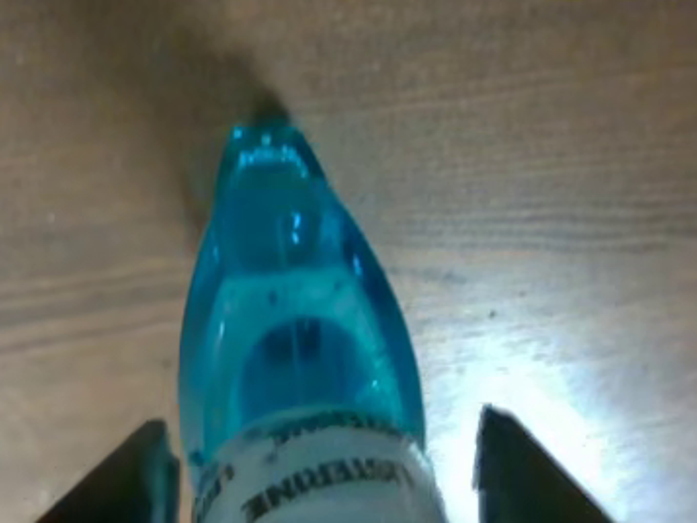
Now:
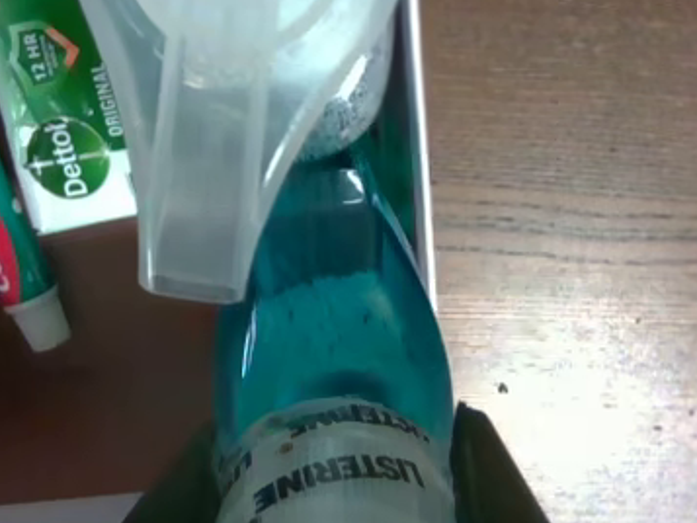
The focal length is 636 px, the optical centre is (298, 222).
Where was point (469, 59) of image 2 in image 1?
out of view
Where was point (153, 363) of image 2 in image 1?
out of view
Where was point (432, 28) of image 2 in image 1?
out of view
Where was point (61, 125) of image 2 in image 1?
out of view
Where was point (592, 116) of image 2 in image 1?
out of view
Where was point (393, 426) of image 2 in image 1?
on the gripper
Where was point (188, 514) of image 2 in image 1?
on the gripper
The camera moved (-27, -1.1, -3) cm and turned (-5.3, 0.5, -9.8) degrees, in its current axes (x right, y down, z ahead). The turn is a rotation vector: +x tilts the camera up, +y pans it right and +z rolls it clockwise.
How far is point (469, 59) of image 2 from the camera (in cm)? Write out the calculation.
Same point in image 1: out of view, so can't triangulate
Estimated depth ≈ 23.0 cm
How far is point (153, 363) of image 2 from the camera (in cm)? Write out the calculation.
Same point in image 1: out of view, so can't triangulate
Estimated depth ≈ 27.2 cm
